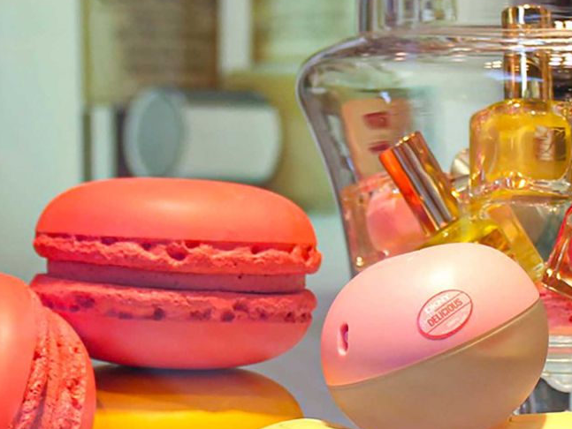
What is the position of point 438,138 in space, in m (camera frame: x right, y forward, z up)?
(0.06, 0.52, 0.03)

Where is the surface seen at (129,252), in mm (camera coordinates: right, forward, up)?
(-57, 450, -14)

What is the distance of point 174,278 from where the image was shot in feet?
1.50

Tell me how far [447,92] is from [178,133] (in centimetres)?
29

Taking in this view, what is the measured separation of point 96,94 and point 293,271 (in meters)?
0.33

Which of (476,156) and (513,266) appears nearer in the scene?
(513,266)

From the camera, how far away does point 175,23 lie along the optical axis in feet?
2.50

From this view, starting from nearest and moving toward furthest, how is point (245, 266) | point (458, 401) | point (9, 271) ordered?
point (458, 401) < point (245, 266) < point (9, 271)

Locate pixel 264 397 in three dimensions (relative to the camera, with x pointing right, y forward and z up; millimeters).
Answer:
(-8, 480, -72)

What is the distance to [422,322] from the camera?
382mm

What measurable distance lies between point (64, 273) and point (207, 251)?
60 millimetres

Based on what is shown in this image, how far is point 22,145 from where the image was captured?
0.76 meters

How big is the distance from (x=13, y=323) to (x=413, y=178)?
160mm

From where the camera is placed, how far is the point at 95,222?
459mm

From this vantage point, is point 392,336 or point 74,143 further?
point 74,143

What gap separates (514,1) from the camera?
0.51 meters

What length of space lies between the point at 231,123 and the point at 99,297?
33 centimetres

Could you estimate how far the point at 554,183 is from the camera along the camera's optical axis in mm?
466

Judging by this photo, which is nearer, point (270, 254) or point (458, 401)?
point (458, 401)

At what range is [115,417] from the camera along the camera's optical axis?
0.46 m

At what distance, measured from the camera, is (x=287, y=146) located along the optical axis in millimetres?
781

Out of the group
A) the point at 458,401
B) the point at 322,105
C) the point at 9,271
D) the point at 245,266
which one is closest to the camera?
the point at 458,401

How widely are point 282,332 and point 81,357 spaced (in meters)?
0.08
